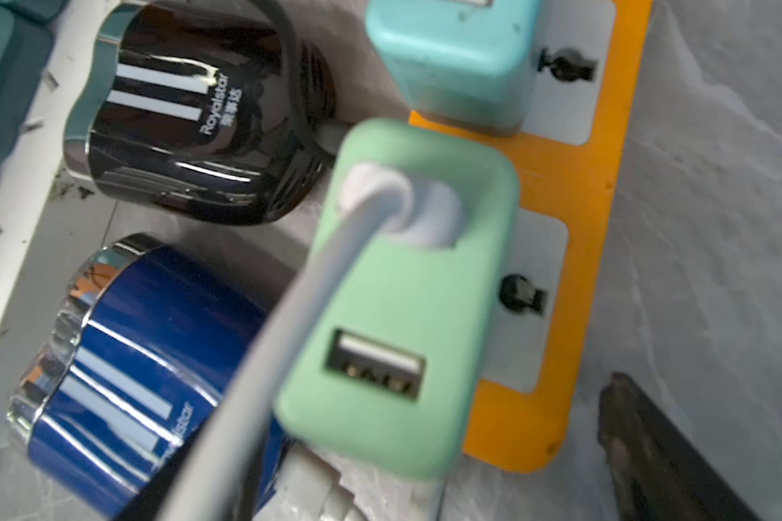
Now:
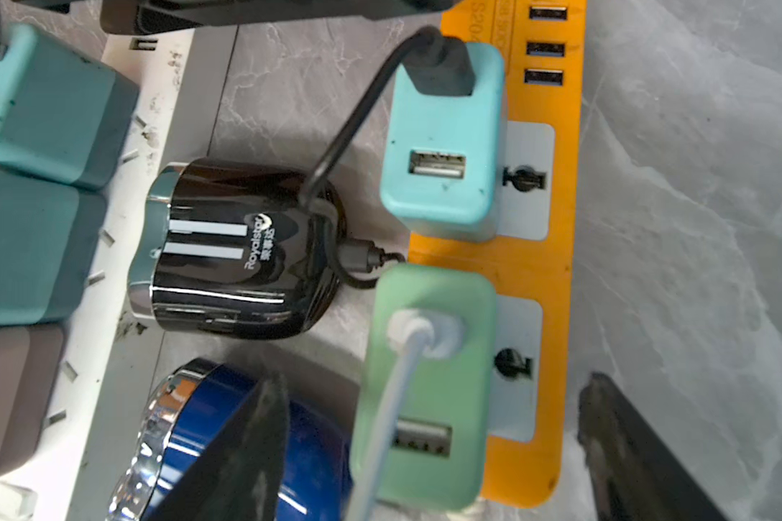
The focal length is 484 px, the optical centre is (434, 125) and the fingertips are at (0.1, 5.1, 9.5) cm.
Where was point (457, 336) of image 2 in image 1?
[448, 220]
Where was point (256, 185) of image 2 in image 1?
[231, 40]
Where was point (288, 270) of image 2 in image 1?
[258, 146]
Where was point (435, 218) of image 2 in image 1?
[442, 63]
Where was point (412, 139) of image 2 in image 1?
out of view
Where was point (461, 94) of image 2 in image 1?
out of view
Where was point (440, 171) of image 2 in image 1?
out of view
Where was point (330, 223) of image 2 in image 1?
[310, 92]
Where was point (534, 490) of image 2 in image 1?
[528, 454]
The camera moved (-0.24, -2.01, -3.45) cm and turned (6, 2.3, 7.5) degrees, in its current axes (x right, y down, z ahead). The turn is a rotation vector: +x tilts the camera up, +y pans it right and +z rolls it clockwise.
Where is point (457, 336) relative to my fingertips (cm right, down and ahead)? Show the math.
Match in image 1: (448, 220)
Lens distortion: small, but non-square pixels can throw off triangulation
Depth by eye ~ 9.2 cm
Right of the camera ~ 0.4 cm
Down from the camera ~ 3.7 cm
From the fingertips = (right, down, depth) - fingertips = (0.4, 3.7, 9.2) - (0.1, 5.1, 9.5) = (0.3, -1.4, -0.3) cm
Would closing now pinch that exact spot? maybe
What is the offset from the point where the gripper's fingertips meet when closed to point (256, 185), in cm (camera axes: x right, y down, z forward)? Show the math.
Match in image 1: (231, 40)
Lens distortion: small, but non-square pixels can throw off triangulation
Depth by eye ~ 16.5 cm
Right of the camera = (x - centre x) * depth / focal length = (256 - 434) * 16.5 / 484 = -6.1 cm
Down from the camera = (y - centre y) * depth / focal length = (185 - 125) * 16.5 / 484 = 2.0 cm
From the fingertips = (right, down, depth) - fingertips = (-6.1, 2.0, 16.5) - (0.1, 5.1, 9.5) = (-6.2, -3.1, 7.0) cm
Would closing now pinch that exact spot? no
